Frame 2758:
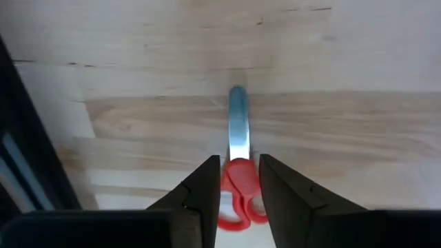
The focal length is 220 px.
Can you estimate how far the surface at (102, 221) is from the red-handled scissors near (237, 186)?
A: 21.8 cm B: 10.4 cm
B: 10.4 cm
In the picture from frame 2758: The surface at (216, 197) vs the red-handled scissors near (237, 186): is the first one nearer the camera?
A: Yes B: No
A: Yes
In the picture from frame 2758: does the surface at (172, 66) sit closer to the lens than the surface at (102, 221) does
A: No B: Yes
A: No
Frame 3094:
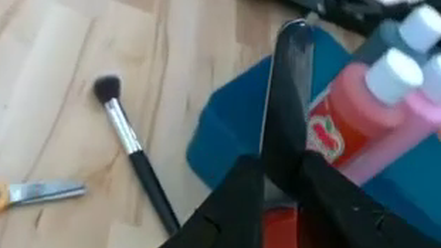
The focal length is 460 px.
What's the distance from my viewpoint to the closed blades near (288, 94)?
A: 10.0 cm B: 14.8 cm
A: 10.0 cm
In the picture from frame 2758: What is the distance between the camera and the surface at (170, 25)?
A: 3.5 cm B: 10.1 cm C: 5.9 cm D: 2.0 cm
B: 10.1 cm
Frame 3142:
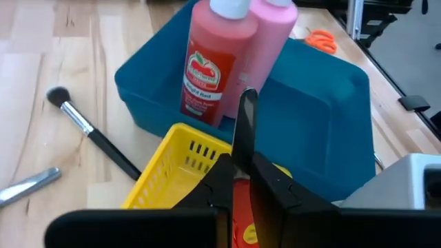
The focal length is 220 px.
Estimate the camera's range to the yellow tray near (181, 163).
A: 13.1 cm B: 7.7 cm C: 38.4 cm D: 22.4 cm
D: 22.4 cm
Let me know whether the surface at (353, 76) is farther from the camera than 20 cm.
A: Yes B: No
A: Yes
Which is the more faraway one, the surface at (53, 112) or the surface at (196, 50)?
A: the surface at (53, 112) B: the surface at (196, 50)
A: the surface at (53, 112)
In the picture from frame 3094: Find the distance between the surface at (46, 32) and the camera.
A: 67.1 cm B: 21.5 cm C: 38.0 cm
C: 38.0 cm
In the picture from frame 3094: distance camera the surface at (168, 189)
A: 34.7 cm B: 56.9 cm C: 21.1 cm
A: 34.7 cm
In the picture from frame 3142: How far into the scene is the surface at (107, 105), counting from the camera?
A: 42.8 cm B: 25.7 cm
B: 25.7 cm
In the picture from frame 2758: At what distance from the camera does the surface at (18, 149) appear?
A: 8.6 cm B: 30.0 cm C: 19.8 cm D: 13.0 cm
D: 13.0 cm
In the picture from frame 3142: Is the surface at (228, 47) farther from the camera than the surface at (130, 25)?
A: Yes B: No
B: No
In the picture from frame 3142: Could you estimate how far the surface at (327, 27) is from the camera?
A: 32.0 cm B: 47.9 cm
B: 47.9 cm
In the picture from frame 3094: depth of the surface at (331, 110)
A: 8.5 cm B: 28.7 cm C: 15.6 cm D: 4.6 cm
B: 28.7 cm
